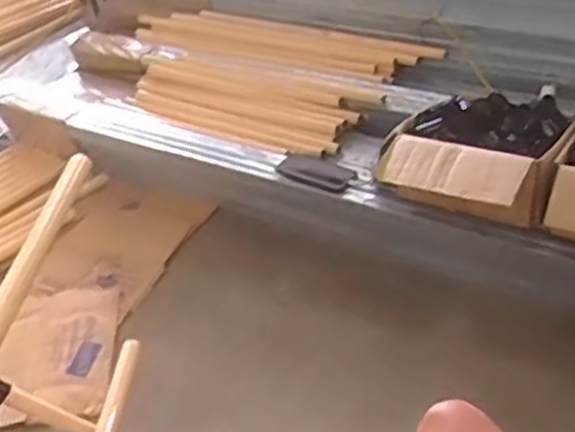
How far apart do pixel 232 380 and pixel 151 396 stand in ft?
0.486

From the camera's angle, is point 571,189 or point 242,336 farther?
point 242,336

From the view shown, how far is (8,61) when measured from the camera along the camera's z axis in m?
2.635

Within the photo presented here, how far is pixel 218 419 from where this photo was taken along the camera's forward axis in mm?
1479

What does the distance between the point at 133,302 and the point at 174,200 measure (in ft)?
0.949

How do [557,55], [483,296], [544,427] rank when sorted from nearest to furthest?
[544,427] < [483,296] < [557,55]

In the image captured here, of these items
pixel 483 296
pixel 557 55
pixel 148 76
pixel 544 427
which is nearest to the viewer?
pixel 544 427

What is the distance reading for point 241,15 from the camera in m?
2.246

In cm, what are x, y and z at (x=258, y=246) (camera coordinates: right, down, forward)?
(-6.1, 6.5, 177.0)

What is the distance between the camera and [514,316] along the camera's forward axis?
1482 mm

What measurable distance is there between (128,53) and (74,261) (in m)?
0.618

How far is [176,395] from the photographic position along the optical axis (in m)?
1.544

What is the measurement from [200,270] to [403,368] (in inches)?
20.62

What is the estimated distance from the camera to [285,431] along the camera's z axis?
1.416 meters

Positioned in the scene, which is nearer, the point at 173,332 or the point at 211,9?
the point at 173,332

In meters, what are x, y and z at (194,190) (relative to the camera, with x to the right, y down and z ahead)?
(-0.205, -0.059, 1.828)

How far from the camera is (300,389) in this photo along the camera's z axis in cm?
147.7

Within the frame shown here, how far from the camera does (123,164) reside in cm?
190.3

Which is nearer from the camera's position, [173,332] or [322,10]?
[173,332]

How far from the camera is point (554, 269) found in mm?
1428

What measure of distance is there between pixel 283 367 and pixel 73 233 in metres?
0.628

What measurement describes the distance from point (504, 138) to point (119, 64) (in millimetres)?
1083

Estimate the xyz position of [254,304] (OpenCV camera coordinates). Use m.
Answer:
(-0.066, 0.179, 1.677)
